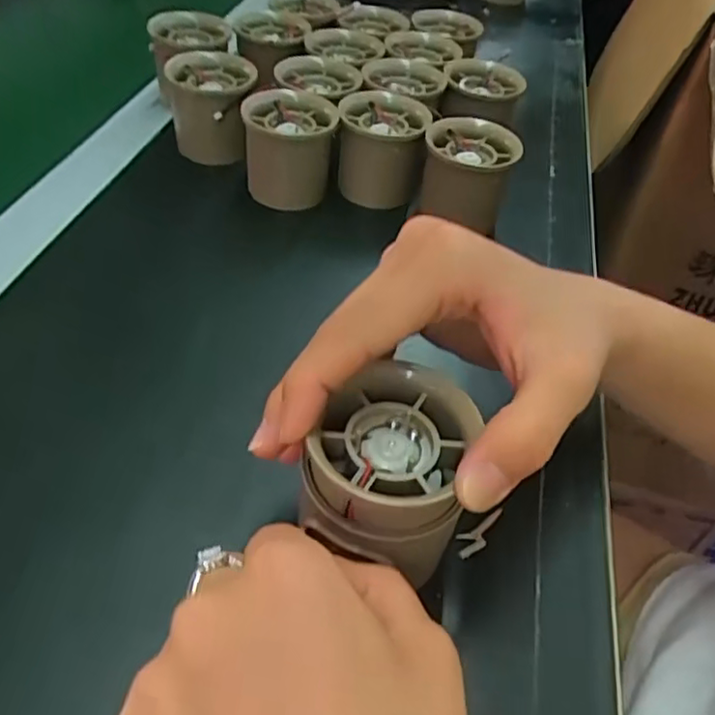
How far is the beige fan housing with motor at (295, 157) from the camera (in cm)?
39.7
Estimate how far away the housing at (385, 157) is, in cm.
40.7
